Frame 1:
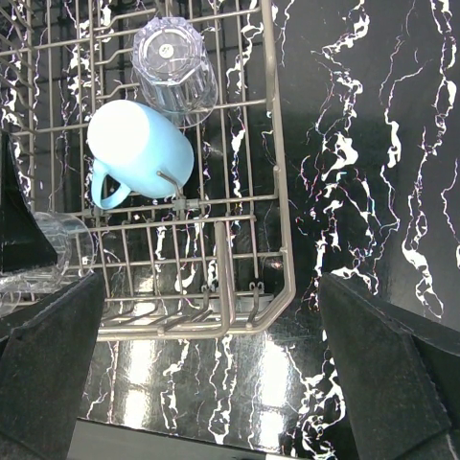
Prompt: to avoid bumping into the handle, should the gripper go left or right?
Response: right

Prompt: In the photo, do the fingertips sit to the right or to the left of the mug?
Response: right

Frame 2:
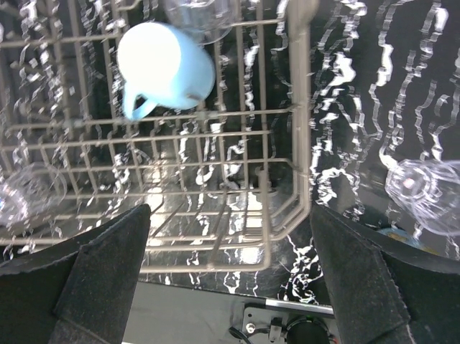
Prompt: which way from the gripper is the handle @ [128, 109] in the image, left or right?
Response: left

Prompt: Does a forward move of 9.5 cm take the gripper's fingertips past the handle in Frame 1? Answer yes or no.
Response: no

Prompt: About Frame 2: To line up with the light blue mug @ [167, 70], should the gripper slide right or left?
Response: left

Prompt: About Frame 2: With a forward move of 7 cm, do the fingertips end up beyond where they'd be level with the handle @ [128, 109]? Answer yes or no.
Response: no

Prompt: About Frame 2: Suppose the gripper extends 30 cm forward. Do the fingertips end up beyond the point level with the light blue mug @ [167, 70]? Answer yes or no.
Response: yes

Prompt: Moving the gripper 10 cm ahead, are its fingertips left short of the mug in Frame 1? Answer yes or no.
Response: yes

